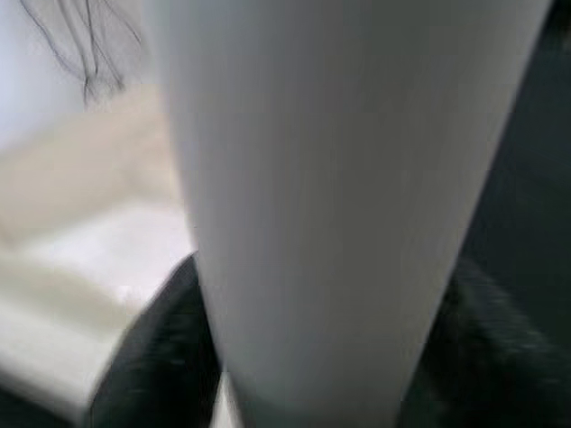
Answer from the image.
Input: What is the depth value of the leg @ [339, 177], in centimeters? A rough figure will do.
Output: The camera is 5 centimeters from the leg @ [339, 177].
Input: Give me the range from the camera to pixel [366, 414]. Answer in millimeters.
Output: Estimated at 64 millimeters.
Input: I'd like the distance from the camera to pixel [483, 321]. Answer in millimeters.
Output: Estimated at 61 millimeters.
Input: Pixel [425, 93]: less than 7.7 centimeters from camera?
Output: Yes.
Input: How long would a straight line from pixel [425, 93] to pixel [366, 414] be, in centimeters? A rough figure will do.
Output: Approximately 5 centimeters.
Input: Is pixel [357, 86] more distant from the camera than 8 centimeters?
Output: No.
